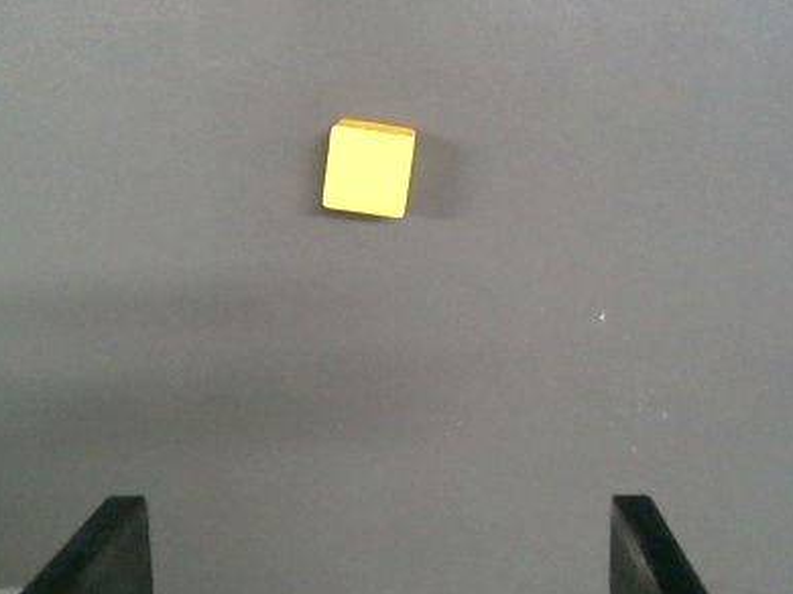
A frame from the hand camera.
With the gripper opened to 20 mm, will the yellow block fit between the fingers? no
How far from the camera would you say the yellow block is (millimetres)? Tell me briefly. Roughly 472 mm.
